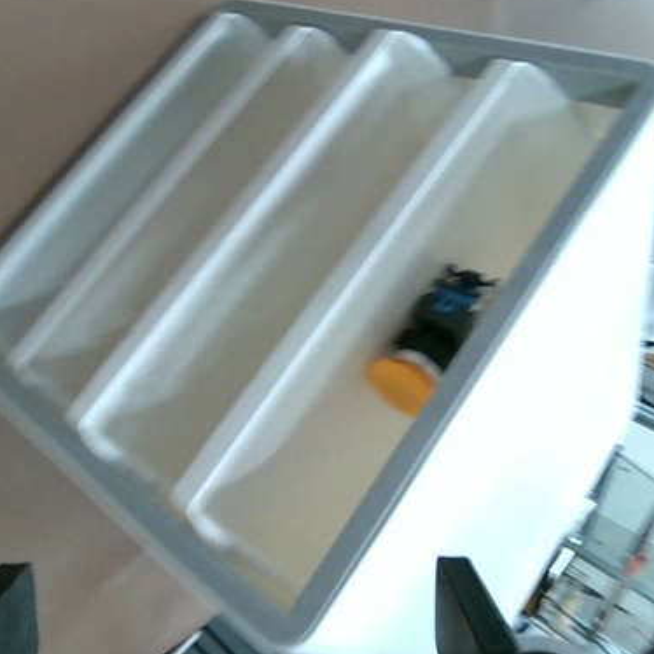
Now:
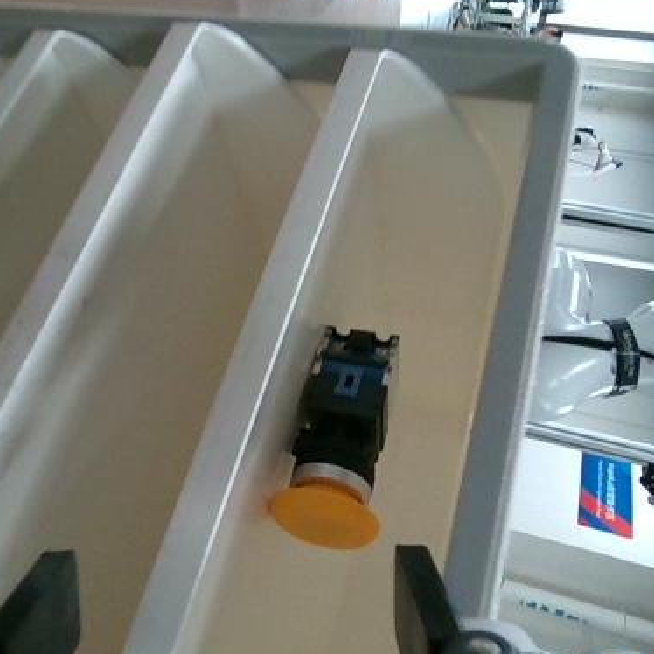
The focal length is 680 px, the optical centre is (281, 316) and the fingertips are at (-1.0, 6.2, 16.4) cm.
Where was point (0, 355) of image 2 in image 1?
[212, 235]
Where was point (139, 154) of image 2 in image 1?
[331, 117]
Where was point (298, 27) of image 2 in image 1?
[472, 37]
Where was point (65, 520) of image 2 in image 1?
[241, 348]
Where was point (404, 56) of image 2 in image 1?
[538, 67]
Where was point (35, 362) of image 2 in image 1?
[235, 242]
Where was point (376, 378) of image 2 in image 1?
[467, 304]
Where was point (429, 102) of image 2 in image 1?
[555, 102]
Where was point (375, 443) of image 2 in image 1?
[450, 348]
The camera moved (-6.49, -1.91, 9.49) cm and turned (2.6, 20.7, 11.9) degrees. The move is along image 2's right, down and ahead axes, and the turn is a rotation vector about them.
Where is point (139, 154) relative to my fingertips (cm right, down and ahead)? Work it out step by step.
In image 1: (331, 117)
Lens distortion: small
With the camera's turn undone = (331, 117) rotated by (-2.6, -20.7, -11.9) degrees = (41, 161)
Disparity in x = 41 - 139 = -98 px
Pixels from centre = 41 - 281 = -240 px
Depth = (focal length * move right - pixels from centre * move ahead) / disparity = (680 * (-6.49) - (-240) * 9.49) / (-98) = (-4413.2 - (-2277.6)) / (-98) = -2135.6 / (-98) = 21.8 cm
Right of the camera = (x - centre x) * depth / focal length = (139 - 281) * 21.8 / 680 = -4.6 cm
Down from the camera = (y - centre y) * depth / focal length = (154 - 316) * 21.8 / 680 = -5.2 cm
From the fingertips = (right, down, depth) - fingertips = (-4.6, -5.2, 21.8) - (-1.0, 6.2, 16.4) = (-3.6, -11.4, 5.4) cm
Is that point where the fingertips would close? no
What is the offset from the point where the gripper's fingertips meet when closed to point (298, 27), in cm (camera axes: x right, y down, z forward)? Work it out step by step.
In image 1: (472, 37)
Lens distortion: small
With the camera's turn undone = (472, 37) rotated by (-2.6, -20.7, -11.9) degrees = (166, 71)
Disparity in x = 166 - 298 = -132 px
Pixels from centre = 166 - 281 = -115 px
Depth = (focal length * move right - pixels from centre * move ahead) / disparity = (680 * (-6.49) - (-115) * 9.49) / (-132) = (-4413.2 - (-1091.35)) / (-132) = -3321.85 / (-132) = 25.2 cm
Right of the camera = (x - centre x) * depth / focal length = (298 - 281) * 25.2 / 680 = 0.6 cm
Down from the camera = (y - centre y) * depth / focal length = (27 - 316) * 25.2 / 680 = -10.7 cm
From the fingertips = (right, down, depth) - fingertips = (0.6, -10.7, 25.2) - (-1.0, 6.2, 16.4) = (1.6, -16.9, 8.8) cm
Is that point where the fingertips would close? no
